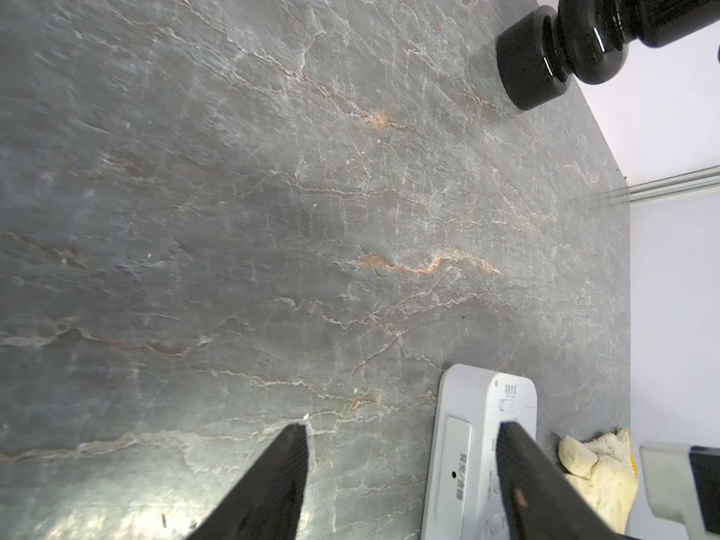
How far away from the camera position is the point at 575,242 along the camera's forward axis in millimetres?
440

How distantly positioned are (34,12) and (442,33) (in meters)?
0.28

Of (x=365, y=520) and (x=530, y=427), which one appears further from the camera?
(x=530, y=427)

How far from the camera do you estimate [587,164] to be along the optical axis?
1.640ft

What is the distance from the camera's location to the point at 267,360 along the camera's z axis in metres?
0.17

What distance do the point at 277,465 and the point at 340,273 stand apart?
0.430 ft

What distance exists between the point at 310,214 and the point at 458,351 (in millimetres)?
165

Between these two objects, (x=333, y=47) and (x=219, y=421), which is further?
(x=333, y=47)

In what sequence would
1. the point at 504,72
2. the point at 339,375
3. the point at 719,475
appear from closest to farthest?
1. the point at 719,475
2. the point at 339,375
3. the point at 504,72

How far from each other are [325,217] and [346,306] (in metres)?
0.05

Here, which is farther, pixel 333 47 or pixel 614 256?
pixel 614 256

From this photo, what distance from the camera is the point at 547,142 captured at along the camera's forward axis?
1.330ft

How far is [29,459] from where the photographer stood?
12.5 centimetres

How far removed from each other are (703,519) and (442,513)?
141 millimetres

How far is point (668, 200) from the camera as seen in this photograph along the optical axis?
642mm

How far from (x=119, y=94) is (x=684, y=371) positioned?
2.769ft

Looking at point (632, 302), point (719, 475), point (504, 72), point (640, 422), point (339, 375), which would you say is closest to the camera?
point (719, 475)

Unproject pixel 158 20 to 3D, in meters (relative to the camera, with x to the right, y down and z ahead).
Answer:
(-0.093, -0.110, 0.156)

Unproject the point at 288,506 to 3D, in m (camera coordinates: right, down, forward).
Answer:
(-0.018, 0.058, 0.085)

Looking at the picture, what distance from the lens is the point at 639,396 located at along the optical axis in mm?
553

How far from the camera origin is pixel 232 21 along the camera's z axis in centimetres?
17.5

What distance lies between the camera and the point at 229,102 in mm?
172

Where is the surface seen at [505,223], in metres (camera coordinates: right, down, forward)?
(0.158, -0.047, 0.322)
